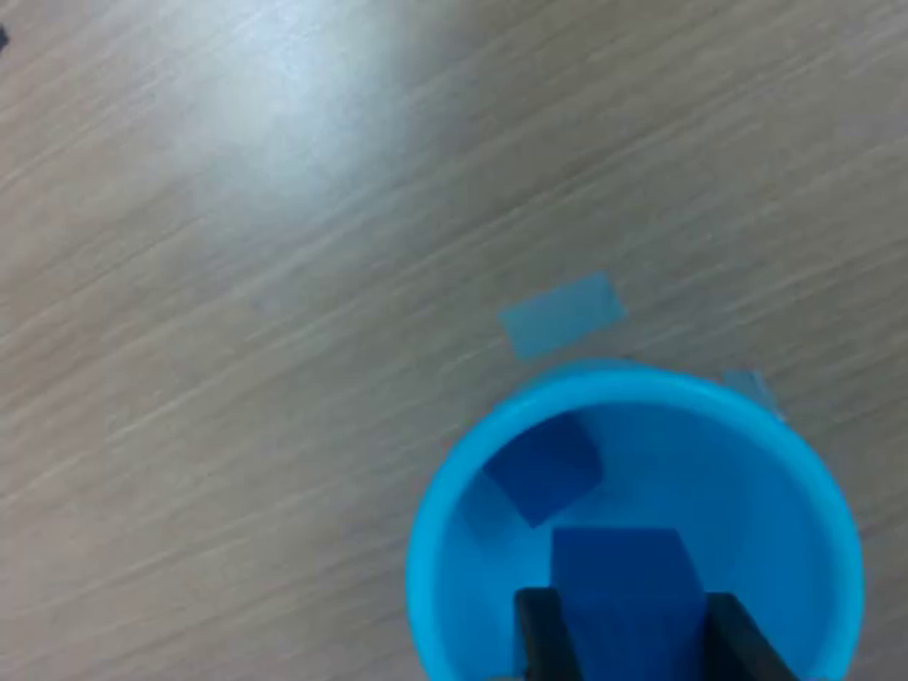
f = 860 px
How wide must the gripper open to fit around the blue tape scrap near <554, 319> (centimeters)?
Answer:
1.7 cm.
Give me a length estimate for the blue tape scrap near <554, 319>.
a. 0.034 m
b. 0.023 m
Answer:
a
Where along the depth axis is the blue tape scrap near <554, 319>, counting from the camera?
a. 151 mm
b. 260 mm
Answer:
b
